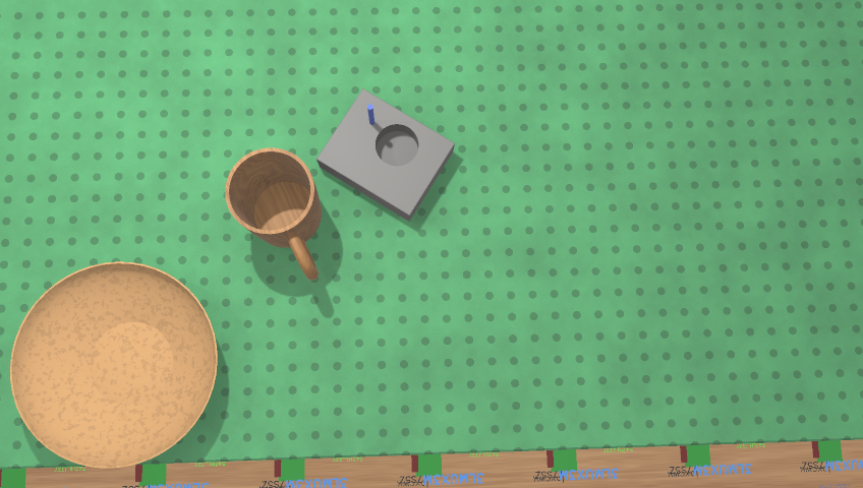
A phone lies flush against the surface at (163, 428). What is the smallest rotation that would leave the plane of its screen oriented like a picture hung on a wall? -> roughly 52°
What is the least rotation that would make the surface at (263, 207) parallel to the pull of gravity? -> roughly 90°
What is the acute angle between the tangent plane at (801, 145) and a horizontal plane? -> roughly 0°
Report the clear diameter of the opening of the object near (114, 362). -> roughly 16.7 cm
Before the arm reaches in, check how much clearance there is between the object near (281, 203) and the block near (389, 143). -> roughly 1.9 cm
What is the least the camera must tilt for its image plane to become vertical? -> roughly 81°
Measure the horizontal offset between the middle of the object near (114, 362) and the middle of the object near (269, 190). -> roughly 19.0 cm
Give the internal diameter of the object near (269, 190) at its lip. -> roughly 6.5 cm
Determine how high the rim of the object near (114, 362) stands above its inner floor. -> roughly 4.1 cm
